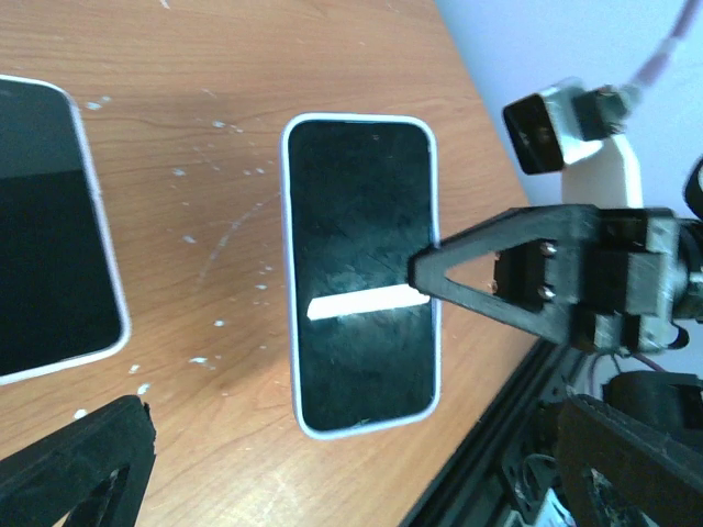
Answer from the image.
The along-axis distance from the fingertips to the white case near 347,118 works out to 13.6 centimeters.
